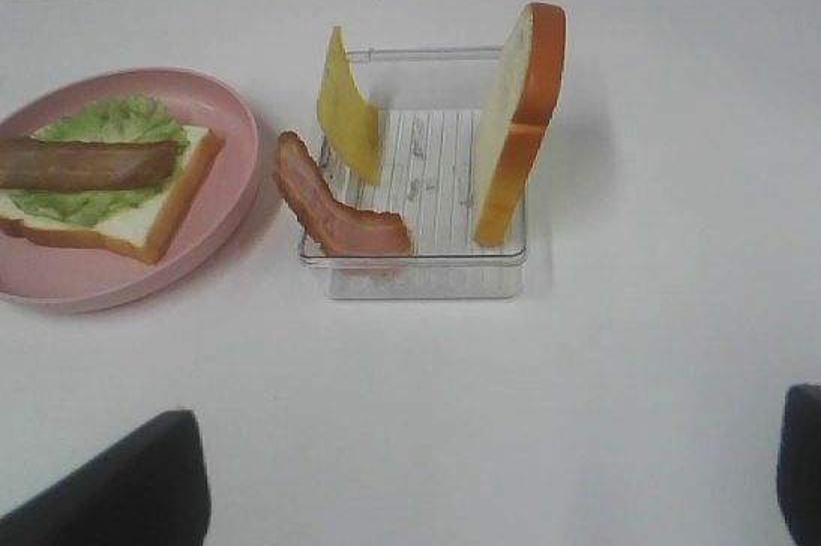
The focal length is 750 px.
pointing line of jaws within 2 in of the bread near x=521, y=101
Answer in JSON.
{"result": true}

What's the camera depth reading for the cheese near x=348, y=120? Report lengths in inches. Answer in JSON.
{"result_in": 20.4}

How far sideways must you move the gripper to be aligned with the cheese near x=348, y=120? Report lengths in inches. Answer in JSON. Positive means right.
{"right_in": -3.2}

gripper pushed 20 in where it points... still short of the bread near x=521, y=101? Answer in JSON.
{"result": false}

